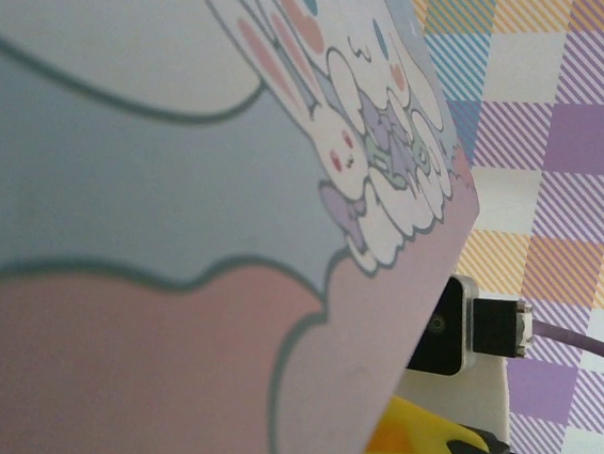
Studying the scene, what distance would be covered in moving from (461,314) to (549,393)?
0.549m

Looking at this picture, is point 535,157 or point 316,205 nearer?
point 316,205

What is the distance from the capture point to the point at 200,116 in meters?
0.055

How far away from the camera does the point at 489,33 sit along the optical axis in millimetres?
571

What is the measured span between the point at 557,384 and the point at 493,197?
278 mm

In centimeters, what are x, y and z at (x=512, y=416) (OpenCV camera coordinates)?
(31.0, 27.8, 61.4)

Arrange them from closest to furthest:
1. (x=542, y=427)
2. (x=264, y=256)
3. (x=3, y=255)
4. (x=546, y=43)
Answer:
(x=3, y=255) < (x=264, y=256) < (x=546, y=43) < (x=542, y=427)

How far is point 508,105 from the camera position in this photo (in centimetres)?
57.3

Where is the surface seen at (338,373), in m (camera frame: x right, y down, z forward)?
(0.005, 0.022, 0.062)

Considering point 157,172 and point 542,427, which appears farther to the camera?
point 542,427

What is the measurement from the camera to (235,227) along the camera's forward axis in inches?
2.14

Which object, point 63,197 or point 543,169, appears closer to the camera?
point 63,197

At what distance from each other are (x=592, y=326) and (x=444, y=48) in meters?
0.429

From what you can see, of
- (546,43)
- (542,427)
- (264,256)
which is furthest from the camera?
(542,427)

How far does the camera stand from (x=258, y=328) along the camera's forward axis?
5.3 cm

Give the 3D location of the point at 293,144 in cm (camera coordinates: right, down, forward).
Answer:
(-0.1, -1.3, 6.8)

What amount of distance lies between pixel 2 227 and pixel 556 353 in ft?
2.272

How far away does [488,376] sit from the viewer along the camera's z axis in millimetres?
177

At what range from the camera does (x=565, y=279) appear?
57.4cm

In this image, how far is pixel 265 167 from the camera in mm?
62

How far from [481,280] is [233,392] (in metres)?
0.624

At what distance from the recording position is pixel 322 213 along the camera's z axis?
69 millimetres

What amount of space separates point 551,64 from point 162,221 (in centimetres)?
64.4
